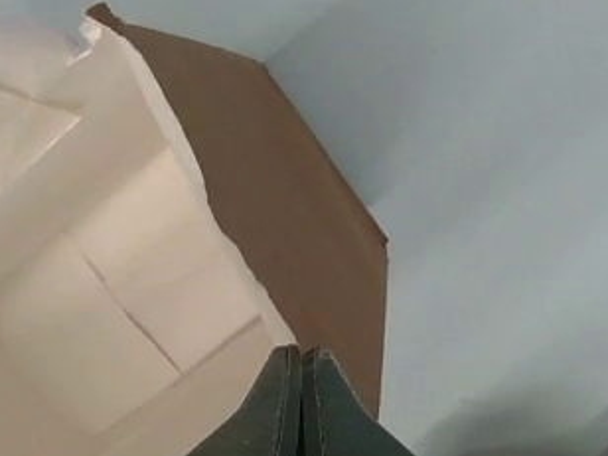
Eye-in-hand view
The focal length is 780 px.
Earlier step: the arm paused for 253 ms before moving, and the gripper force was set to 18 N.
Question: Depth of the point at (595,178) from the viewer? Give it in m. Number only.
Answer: 0.454

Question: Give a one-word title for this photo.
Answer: Cardboard

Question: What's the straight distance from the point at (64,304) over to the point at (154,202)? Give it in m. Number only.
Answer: 0.075

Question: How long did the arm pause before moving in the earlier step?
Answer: 253 ms

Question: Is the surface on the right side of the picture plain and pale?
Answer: Yes, plain and pale.

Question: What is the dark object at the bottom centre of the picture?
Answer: It is the dark gripper at the edge of the camera's view.

